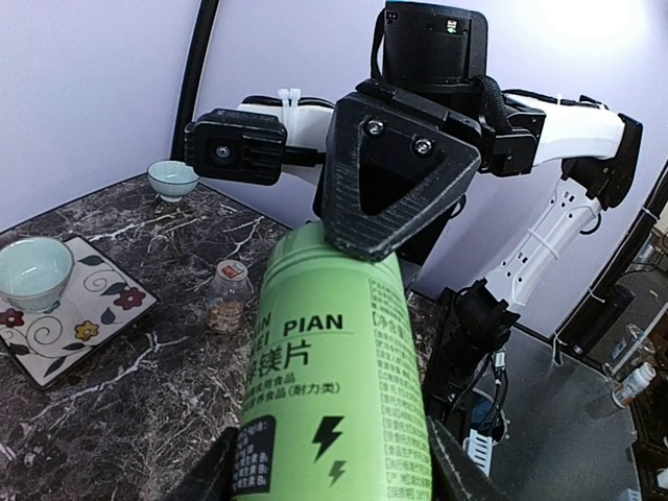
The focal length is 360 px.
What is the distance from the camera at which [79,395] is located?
1.020 feet

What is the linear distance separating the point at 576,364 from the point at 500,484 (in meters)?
0.427

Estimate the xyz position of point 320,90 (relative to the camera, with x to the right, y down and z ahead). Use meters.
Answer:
(-0.008, -0.324, 0.668)

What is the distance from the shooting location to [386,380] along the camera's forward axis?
0.078 m

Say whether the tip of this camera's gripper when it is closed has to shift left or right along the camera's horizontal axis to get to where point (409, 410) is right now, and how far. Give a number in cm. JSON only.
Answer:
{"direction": "right", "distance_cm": 1.7}

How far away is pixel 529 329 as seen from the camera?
0.691 meters

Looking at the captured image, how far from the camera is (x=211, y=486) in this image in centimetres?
6.1

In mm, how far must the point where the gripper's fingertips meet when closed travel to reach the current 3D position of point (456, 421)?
441

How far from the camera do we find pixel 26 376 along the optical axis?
0.294 meters

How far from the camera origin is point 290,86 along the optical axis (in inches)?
27.21

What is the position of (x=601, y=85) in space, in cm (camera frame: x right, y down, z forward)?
(48.1, -29.1, 44.5)

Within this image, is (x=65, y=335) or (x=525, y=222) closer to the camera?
(x=65, y=335)

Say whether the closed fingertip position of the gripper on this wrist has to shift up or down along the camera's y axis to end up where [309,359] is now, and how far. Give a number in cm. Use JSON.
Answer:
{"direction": "up", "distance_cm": 2.9}

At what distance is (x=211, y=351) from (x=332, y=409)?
0.402 meters

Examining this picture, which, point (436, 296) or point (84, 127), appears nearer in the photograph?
point (84, 127)

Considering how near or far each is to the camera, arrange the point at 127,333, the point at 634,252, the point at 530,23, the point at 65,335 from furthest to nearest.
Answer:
the point at 634,252
the point at 530,23
the point at 127,333
the point at 65,335

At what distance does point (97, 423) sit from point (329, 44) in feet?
2.353

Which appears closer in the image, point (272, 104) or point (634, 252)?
point (272, 104)

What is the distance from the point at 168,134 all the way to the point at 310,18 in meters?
0.439

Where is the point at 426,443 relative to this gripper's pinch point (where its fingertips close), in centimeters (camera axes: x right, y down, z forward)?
(2.1, -1.0, -2.0)

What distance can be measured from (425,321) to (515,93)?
0.428m

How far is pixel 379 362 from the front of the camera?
0.265ft

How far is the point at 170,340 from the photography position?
0.421 m

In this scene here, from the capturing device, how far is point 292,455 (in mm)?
62

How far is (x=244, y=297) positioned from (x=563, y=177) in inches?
17.66

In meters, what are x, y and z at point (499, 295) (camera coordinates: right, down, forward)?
(0.236, 0.059, 0.444)

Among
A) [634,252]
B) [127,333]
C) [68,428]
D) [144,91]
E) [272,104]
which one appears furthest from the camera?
[144,91]
